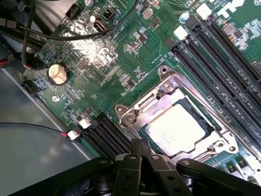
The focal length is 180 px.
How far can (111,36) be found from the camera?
0.16 m

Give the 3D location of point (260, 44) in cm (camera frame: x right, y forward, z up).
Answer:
(10.0, 13.9, 4.1)

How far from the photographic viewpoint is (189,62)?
0.15m

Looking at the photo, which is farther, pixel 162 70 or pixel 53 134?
pixel 53 134

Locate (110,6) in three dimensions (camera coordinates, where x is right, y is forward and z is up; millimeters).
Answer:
(-17, 154, 79)

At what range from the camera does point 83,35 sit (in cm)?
14.0

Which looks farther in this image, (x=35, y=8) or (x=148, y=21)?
(x=35, y=8)

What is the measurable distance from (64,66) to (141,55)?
7.7 centimetres

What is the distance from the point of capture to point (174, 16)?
14.6 centimetres

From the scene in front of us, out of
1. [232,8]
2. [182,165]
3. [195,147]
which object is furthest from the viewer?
[195,147]

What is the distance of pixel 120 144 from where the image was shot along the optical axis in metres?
0.19

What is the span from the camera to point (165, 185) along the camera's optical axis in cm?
8.0

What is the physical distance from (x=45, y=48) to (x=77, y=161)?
0.12 meters

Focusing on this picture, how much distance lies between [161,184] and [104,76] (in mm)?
116

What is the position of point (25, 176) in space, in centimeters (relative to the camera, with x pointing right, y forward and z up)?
(-8.3, 13.9, -6.2)

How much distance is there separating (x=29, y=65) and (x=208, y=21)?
157 millimetres

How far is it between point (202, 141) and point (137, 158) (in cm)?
8.1

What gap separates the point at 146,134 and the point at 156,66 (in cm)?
6.6

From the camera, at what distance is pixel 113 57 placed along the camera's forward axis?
0.547 feet

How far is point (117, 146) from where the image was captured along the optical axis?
18.9 cm

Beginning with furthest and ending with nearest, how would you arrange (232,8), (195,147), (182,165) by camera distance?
(195,147) > (232,8) > (182,165)

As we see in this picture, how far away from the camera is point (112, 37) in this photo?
16.1cm

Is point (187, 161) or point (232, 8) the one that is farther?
point (232, 8)
